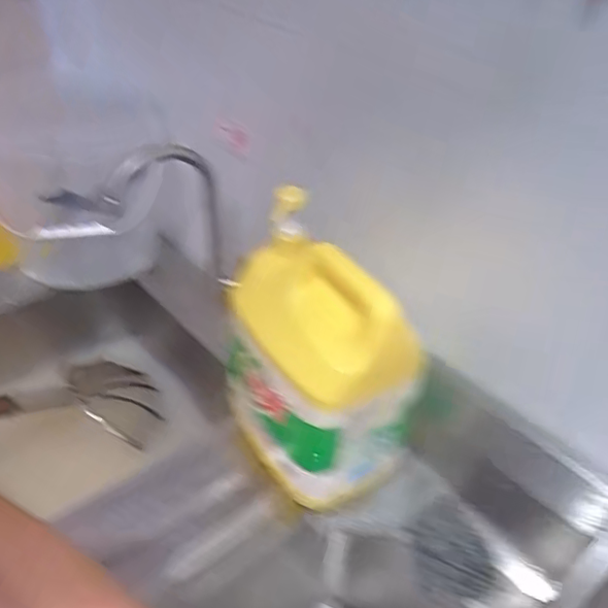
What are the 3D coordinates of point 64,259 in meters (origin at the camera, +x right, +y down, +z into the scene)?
(-0.377, -0.071, 0.955)

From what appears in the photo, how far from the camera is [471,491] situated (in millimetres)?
651

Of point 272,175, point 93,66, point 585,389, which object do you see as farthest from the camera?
point 93,66

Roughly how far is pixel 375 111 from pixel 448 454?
36.1 centimetres

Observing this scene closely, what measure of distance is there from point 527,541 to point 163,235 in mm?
742

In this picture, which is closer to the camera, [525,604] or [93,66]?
[525,604]

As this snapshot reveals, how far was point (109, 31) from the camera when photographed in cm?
99.8

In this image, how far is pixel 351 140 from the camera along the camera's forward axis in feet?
2.122

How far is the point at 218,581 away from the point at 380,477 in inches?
7.53

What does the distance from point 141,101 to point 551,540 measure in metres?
0.872

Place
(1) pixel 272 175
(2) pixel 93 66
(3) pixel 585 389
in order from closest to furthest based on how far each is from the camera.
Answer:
(3) pixel 585 389 → (1) pixel 272 175 → (2) pixel 93 66

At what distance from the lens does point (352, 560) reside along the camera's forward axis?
30.50 inches

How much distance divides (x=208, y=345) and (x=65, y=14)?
617 millimetres

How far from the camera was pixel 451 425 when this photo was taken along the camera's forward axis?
24.62 inches

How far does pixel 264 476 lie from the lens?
2.321 ft

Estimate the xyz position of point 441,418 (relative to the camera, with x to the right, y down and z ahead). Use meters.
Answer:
(0.142, 0.119, 0.628)

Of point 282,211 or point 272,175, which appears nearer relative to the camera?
point 282,211

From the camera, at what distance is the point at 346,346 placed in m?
0.536

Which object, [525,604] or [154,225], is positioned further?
[154,225]

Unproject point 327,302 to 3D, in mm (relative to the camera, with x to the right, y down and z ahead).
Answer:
(21, -1, 563)

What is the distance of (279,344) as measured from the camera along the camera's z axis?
0.579 meters

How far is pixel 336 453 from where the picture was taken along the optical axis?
58.8 cm

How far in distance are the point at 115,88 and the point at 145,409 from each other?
0.546 meters
